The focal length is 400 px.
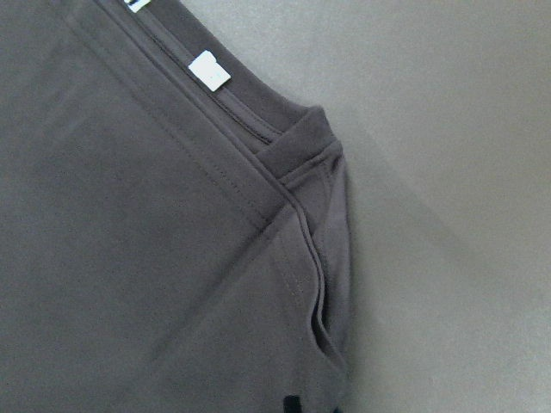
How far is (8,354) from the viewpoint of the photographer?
21.9 centimetres

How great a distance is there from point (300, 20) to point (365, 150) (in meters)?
0.07

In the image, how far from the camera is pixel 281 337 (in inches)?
7.98

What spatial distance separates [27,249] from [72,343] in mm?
57

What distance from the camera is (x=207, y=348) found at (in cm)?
20.8

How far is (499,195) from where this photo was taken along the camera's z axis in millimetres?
191

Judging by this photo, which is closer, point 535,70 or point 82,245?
point 535,70

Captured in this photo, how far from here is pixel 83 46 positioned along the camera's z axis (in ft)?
0.70

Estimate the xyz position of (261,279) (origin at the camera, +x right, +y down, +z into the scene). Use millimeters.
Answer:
(-8, 38, 204)

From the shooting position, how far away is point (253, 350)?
205mm

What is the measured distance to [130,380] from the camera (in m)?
0.21

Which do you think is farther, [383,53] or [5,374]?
[5,374]

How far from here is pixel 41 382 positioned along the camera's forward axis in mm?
220

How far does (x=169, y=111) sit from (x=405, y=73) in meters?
0.12

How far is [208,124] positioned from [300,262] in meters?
0.09

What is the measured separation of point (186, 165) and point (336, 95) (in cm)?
8.4

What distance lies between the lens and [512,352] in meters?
0.19

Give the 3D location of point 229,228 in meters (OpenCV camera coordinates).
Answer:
(-0.025, 0.012, 0.207)

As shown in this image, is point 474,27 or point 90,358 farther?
point 90,358

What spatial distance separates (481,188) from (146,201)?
170mm

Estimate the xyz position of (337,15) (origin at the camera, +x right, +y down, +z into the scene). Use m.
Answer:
(0.031, -0.095, 0.200)
